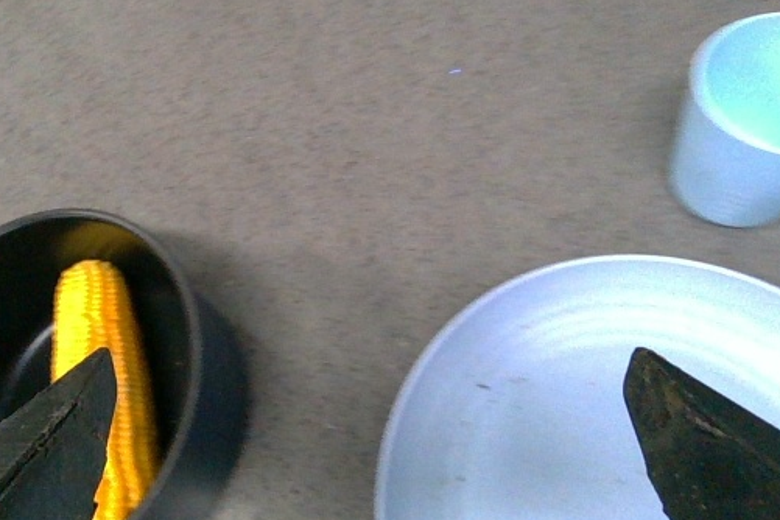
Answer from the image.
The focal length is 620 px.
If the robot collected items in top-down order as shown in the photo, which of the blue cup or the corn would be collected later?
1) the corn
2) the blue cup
1
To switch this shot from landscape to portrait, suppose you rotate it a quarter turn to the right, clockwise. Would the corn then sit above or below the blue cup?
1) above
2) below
1
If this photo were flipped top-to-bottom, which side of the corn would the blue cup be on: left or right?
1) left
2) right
2
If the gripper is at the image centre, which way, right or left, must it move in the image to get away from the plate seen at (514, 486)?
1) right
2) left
2
